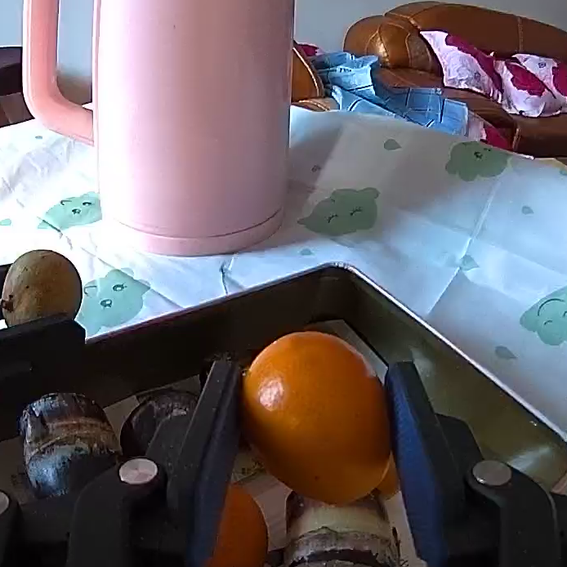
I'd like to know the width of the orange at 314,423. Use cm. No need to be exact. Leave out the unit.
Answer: 3
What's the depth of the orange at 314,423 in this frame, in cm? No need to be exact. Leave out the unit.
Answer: 10
